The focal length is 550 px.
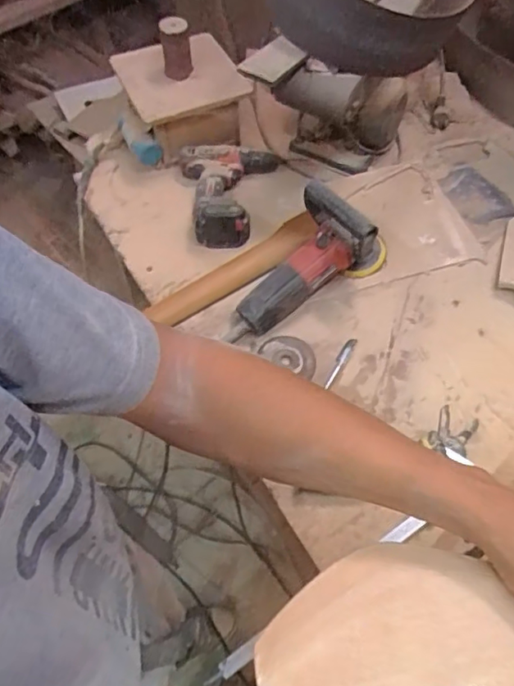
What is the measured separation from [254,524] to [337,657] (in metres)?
1.01

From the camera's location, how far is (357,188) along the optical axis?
3.221 ft

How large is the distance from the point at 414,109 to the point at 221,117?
39.9 centimetres

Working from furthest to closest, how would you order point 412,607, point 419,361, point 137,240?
1. point 137,240
2. point 419,361
3. point 412,607

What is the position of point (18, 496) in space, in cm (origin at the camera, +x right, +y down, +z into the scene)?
(-13.0, 8.3, 31.1)

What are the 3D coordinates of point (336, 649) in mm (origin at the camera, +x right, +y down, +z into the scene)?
(52, 197, 365)

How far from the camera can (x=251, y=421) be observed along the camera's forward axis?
1.227 ft

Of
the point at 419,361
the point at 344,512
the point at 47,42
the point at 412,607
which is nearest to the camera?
the point at 412,607

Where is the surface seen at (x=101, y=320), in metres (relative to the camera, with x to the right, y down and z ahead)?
(-0.092, -0.014, 0.329)

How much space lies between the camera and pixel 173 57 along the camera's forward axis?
3.061ft

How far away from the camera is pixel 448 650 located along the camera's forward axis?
1.191 feet

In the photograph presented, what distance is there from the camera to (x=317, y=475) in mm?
384

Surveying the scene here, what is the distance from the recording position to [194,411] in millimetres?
374

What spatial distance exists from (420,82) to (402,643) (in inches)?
40.92

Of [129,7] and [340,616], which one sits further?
[129,7]

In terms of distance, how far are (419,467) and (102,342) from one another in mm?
220

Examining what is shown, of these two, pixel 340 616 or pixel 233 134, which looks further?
pixel 233 134

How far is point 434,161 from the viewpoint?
1016 mm

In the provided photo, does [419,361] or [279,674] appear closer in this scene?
[279,674]

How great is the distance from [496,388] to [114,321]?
620mm

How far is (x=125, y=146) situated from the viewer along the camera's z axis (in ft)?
3.36

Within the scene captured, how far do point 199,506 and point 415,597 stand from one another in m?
1.08

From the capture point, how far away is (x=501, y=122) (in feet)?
3.47
